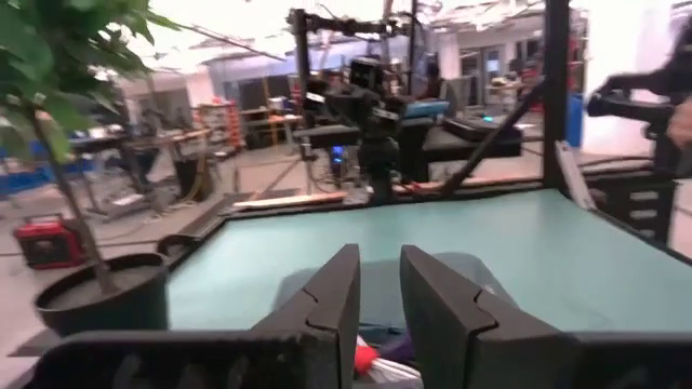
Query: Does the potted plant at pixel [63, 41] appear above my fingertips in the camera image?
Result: Yes.
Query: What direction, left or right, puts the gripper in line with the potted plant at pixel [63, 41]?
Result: Relative to the end effector, the potted plant at pixel [63, 41] falls on the left.
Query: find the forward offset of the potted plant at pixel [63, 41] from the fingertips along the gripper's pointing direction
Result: The along-axis distance from the fingertips to the potted plant at pixel [63, 41] works out to 0.212m.
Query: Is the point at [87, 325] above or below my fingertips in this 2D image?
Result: In the 2D image, the point at [87, 325] is below the fingertips.
